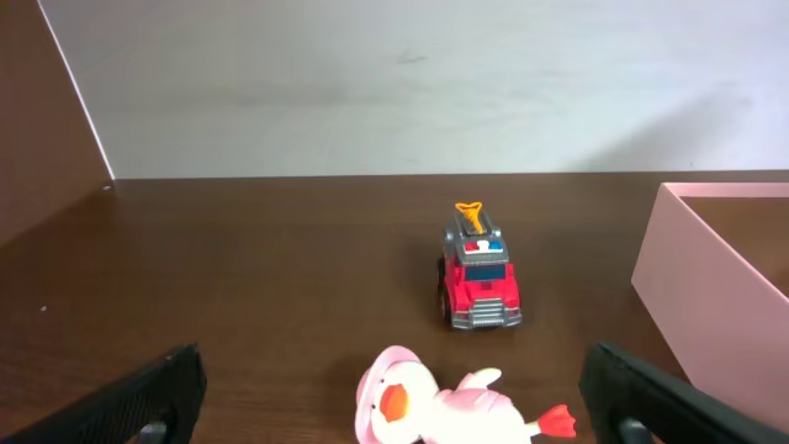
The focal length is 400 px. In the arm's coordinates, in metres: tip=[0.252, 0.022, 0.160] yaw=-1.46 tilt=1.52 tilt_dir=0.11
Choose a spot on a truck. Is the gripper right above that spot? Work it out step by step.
Truck: at (477, 285)
Where the gripper would land: below the image
Offset right in the image ≈ 0.061 m
Offset up in the image ≈ 0.193 m
Image right, in the arm's axes = (cos(yaw), sin(yaw)) = (cos(-1.46), sin(-1.46)) = (0.111, -0.994)
Image up, in the arm's axes = (-sin(yaw), cos(yaw)) = (0.994, 0.111)
Move = offset right × image right + offset up × image up = 0.061 × (0.111, -0.994) + 0.193 × (0.994, 0.111) = (0.199, -0.039) m
Target = tip + move = (0.252, 0.022) + (0.199, -0.039) = (0.451, -0.017) m
Distance to move = √(0.199² + (-0.039)²) = 0.203 m
Lined up (within 0.02 m)? 0.203 ≥ 0.02, so no
